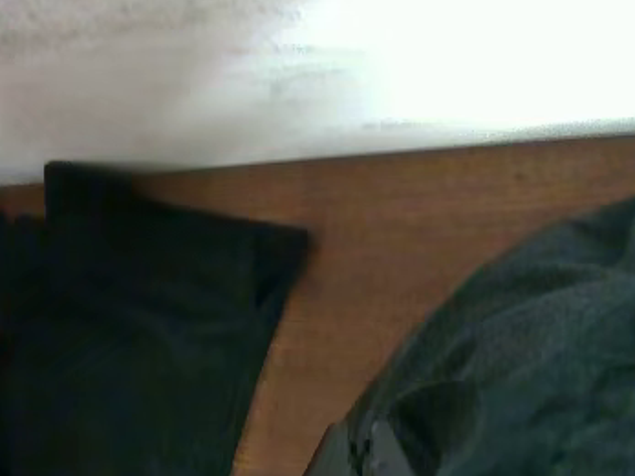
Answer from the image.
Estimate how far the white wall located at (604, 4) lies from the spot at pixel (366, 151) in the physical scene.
13 centimetres
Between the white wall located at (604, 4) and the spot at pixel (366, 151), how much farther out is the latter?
12 centimetres
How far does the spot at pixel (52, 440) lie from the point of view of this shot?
30 centimetres
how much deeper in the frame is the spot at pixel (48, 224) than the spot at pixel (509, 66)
13 centimetres
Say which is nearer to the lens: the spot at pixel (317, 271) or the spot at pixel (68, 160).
the spot at pixel (317, 271)
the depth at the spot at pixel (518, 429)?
22 centimetres
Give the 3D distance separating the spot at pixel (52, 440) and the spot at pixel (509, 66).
27 centimetres
